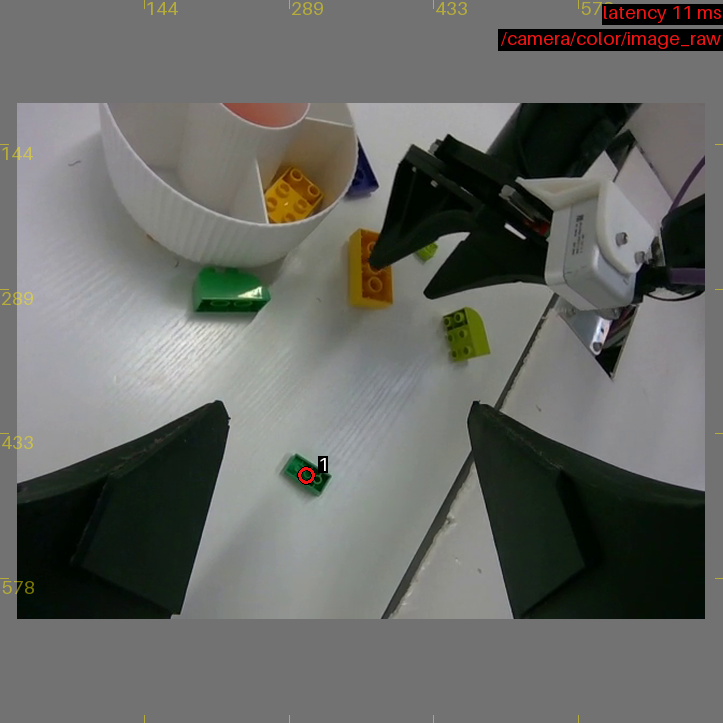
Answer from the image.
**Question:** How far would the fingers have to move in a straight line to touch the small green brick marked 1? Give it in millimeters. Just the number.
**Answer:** 178

